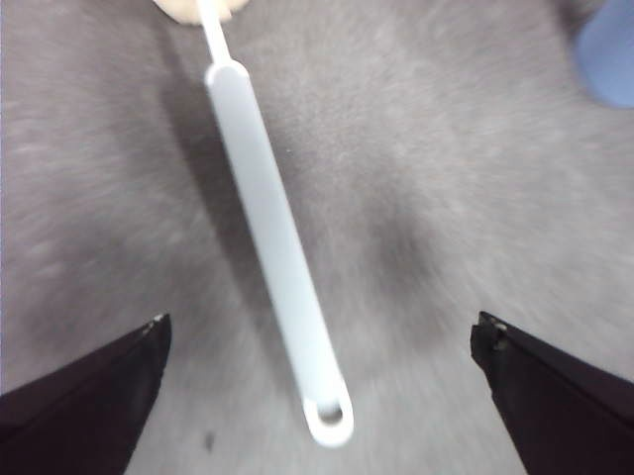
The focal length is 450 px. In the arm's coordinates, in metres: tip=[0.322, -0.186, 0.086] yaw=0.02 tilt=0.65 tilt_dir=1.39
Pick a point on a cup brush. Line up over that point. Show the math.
Cup brush: at (268, 238)
Going straight down, the gripper lands at: (303, 340)
Offset right in the picture ≈ -0.015 m
Offset up in the picture ≈ 0.042 m
Picture right, in the arm's axes = (cos(yaw), sin(yaw)) = (cos(0.02), sin(0.02)) = (1.000, 0.020)
Picture up, in the arm's axes = (-sin(yaw), cos(yaw)) = (-0.020, 1.000)
Move = offset right · picture right + offset up · picture up = -0.015 · (1.000, 0.020) + 0.042 · (-0.020, 1.000) = (-0.016, 0.042) m
Goal = tip + move = (0.322, -0.186) + (-0.016, 0.042) = (0.306, -0.144) m
Length of the move = √((-0.016)² + 0.042²) = 0.045 m
Already lined up (within 0.02 m)? 0.045 ≥ 0.02, so no
